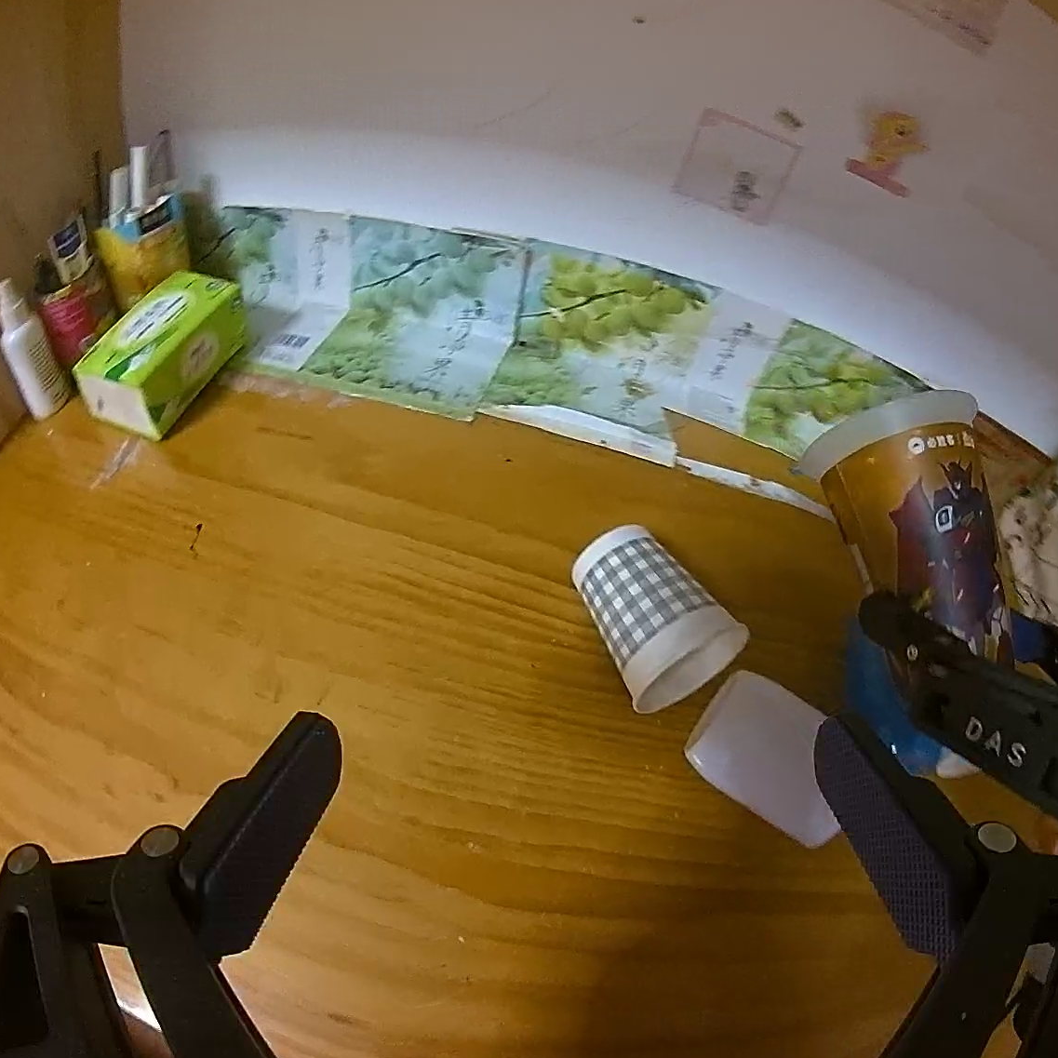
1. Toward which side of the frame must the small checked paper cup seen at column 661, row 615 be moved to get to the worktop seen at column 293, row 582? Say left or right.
left
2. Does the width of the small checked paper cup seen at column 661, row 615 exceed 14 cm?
nope
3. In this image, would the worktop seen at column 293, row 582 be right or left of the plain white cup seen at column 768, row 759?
left
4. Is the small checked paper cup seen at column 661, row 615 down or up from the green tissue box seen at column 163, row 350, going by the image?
down
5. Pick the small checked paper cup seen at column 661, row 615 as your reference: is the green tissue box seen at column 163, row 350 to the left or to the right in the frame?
left
